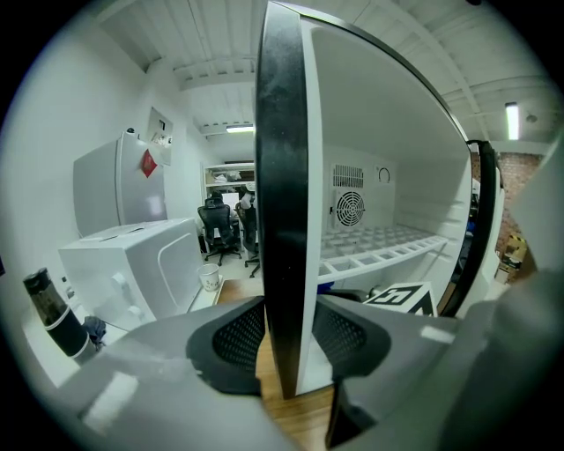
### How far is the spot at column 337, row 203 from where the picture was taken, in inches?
11.0 inches

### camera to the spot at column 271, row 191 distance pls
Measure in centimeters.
6.2 centimeters

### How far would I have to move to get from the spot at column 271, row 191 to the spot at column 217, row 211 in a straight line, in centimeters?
218.9 centimeters

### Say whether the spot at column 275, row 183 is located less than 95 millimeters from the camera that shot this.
Yes

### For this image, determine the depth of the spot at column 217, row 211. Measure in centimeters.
194.6 centimeters

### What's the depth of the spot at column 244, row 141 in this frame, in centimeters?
303.8 centimeters

